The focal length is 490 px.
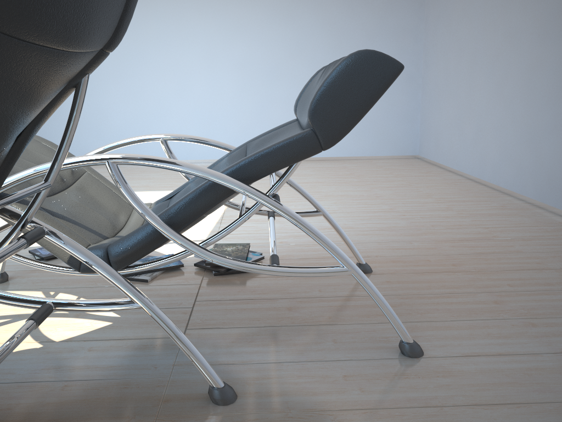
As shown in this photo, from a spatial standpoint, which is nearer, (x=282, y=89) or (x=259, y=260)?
(x=259, y=260)

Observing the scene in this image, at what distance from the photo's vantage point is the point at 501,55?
4071mm

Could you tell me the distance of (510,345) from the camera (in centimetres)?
163

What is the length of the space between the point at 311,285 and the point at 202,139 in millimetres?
808

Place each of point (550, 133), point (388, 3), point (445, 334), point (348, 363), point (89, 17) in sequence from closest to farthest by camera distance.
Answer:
point (89, 17) < point (348, 363) < point (445, 334) < point (550, 133) < point (388, 3)

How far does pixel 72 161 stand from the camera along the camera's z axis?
1.40 m

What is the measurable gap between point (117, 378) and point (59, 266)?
0.40 metres

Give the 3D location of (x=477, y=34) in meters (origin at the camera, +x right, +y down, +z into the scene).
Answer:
(1.82, -1.64, 4.53)

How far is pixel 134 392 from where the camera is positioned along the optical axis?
141 centimetres

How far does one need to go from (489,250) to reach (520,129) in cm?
166

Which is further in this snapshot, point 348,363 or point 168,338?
point 168,338

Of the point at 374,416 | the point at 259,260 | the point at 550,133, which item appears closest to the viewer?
the point at 374,416

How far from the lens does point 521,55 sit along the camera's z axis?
148 inches

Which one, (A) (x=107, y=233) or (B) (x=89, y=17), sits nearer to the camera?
(B) (x=89, y=17)

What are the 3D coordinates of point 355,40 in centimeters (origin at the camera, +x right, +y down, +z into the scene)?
(92, -210, 599)

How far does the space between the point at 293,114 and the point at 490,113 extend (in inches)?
100

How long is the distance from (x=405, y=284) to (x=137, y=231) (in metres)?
1.22

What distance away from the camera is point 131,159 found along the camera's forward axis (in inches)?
55.3

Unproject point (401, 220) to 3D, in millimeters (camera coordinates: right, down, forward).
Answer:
(806, 64, 3255)

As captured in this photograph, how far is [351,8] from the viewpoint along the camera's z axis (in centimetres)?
591

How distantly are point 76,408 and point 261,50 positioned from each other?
529 centimetres

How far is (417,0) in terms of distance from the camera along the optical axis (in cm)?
591

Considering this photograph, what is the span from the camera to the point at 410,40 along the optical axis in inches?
237
